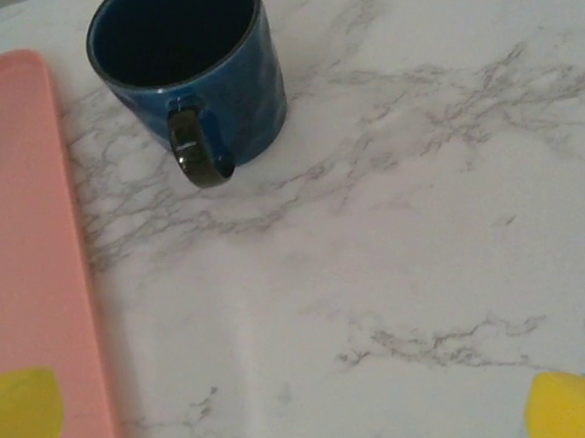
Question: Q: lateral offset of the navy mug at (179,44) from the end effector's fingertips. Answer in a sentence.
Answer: The TCP must translate sideways to align with the navy mug at (179,44), by 7.0 centimetres left.

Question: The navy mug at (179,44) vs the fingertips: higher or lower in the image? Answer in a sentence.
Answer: In the image, the navy mug at (179,44) appears higher than the fingertips.

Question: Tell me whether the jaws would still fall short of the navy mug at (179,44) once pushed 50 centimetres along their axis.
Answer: No.

